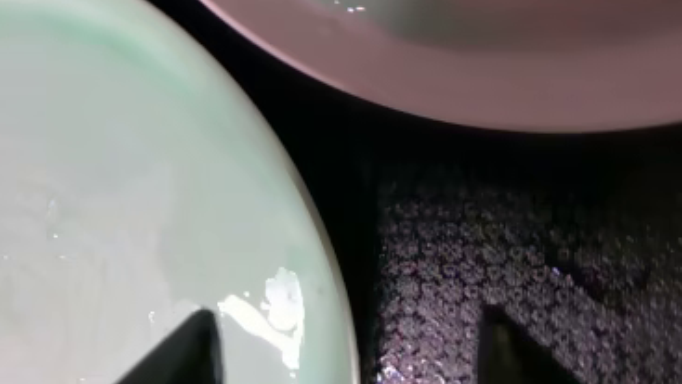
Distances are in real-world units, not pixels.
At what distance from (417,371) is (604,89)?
0.248 feet

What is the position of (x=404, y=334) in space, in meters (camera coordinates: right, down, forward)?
(0.014, 0.032, 0.141)

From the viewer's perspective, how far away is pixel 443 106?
10.9 cm

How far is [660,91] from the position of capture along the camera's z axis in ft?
0.326

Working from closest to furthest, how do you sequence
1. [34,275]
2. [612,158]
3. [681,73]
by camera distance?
[681,73], [612,158], [34,275]

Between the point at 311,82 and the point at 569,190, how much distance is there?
0.060 m

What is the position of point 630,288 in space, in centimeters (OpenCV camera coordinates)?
(6.0, 2.0, 12.7)

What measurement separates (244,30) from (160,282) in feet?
0.222

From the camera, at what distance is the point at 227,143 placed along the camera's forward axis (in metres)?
0.132

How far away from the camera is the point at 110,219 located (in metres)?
0.147

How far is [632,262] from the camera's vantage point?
12.6 cm

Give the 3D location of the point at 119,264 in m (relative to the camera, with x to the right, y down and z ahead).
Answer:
(-0.054, 0.018, 0.149)

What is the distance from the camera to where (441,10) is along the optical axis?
0.117m

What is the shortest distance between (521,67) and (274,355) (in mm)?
85

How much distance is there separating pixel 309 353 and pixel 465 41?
0.077 meters

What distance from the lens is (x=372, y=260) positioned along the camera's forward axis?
13.9 cm

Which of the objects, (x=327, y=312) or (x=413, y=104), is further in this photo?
(x=327, y=312)

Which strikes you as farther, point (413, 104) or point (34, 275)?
point (34, 275)

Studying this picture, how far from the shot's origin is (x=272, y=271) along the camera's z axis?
139 millimetres

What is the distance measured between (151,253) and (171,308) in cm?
1.4

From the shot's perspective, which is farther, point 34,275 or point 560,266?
point 34,275

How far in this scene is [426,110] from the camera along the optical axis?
109 mm

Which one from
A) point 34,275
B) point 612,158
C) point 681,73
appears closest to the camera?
point 681,73
